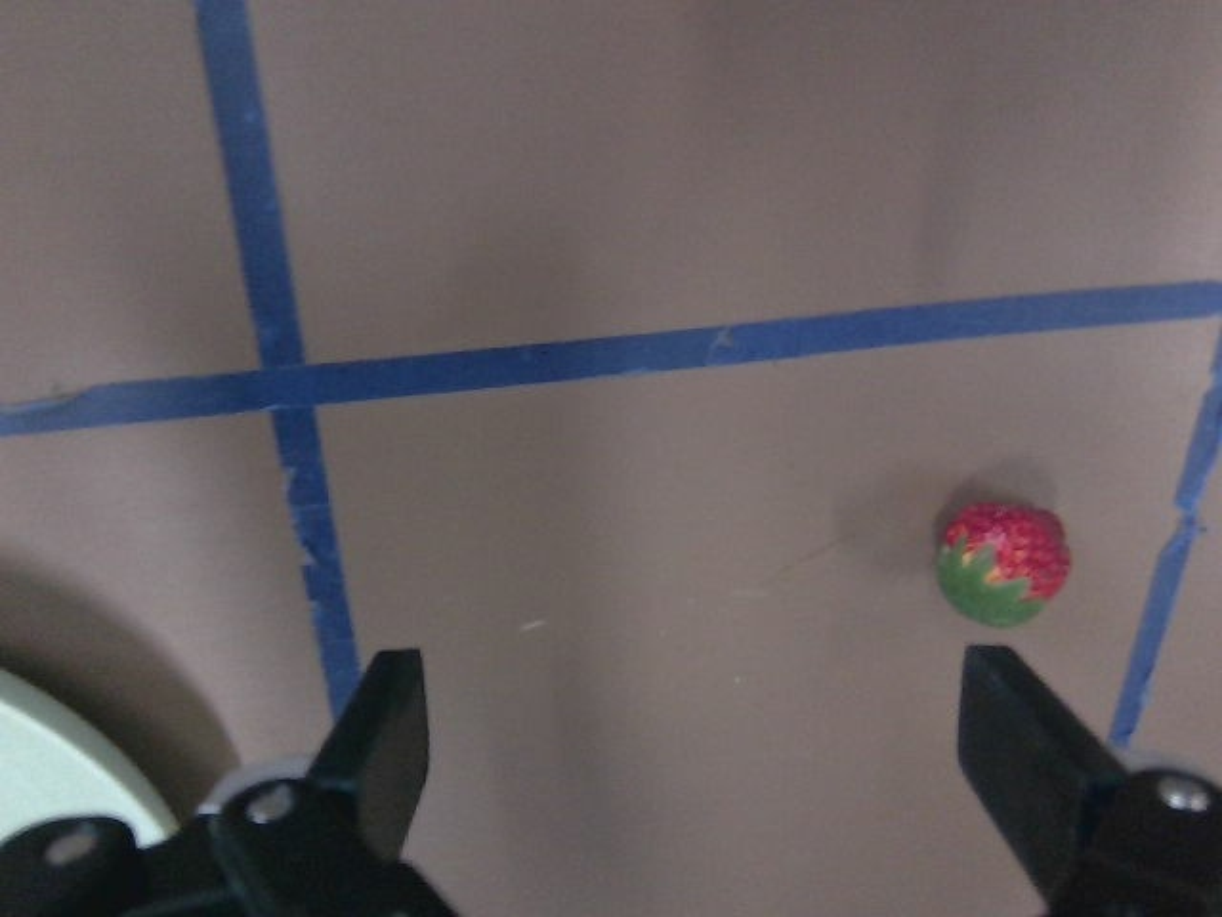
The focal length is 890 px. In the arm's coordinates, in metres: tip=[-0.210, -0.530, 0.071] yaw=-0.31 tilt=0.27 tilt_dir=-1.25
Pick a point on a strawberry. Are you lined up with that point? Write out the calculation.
Strawberry: at (1003, 558)
Spot straight below the gripper: (630, 493)
Offset right in the picture ~ 0.089 m
Offset up in the picture ~ -0.016 m
Picture right, in the arm's axes = (cos(yaw), sin(yaw)) = (cos(-0.31), sin(-0.31)) = (0.952, -0.305)
Picture up, in the arm's axes = (-sin(yaw), cos(yaw)) = (0.305, 0.952)
Move = offset right * picture right + offset up * picture up = 0.089 * (0.952, -0.305) + (-0.016) * (0.305, 0.952) = (0.080, -0.042) m
Goal = tip + move = (-0.210, -0.530) + (0.080, -0.042) = (-0.130, -0.572) m
Distance to move = sqrt(0.080**2 + (-0.042)**2) = 0.090 m
Lined up (within 0.02 m)? 0.090 >= 0.02, so no
